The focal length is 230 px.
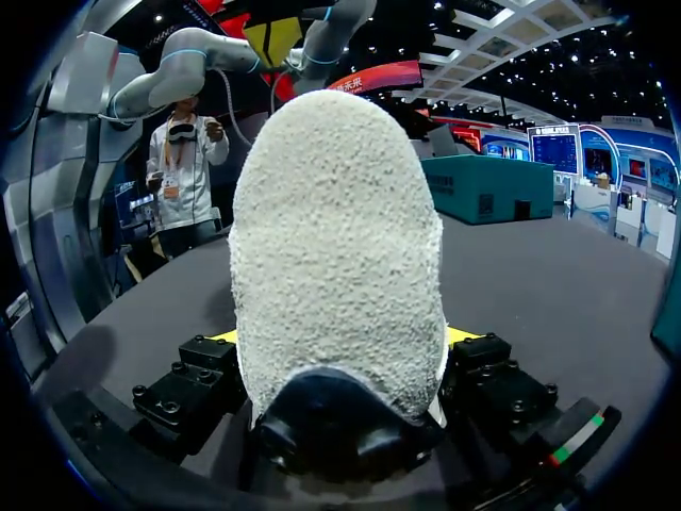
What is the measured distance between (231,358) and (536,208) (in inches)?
24.22

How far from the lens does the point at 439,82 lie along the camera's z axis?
15.099 feet

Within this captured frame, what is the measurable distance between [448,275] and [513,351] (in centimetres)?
12.5

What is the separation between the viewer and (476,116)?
16.122ft

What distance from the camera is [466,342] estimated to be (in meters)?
0.07

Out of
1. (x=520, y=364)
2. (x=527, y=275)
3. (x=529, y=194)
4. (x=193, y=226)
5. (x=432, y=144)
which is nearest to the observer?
(x=520, y=364)

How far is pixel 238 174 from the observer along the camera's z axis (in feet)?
7.74

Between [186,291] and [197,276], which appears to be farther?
[197,276]

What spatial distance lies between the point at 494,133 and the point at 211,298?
23.178 feet

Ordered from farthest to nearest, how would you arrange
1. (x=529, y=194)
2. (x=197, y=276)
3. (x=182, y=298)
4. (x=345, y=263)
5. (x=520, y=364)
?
(x=529, y=194), (x=197, y=276), (x=182, y=298), (x=520, y=364), (x=345, y=263)

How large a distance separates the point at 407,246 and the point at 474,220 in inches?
16.70

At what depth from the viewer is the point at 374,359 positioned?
5.1 cm

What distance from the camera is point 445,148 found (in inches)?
31.83

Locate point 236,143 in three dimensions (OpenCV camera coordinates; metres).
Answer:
(-1.303, -1.219, 2.286)

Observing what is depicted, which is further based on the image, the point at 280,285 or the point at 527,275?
the point at 527,275

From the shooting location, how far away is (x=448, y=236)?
13.87 inches

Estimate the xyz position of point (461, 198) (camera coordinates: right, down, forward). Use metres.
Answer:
(0.247, -0.099, 0.431)

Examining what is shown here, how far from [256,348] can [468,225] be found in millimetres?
453

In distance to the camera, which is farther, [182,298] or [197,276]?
[197,276]

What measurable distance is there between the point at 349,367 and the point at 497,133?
23.306 ft

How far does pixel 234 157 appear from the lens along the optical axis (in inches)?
91.15

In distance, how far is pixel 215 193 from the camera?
7.701 ft

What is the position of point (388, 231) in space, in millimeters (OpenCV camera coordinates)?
(11, -3, 55)
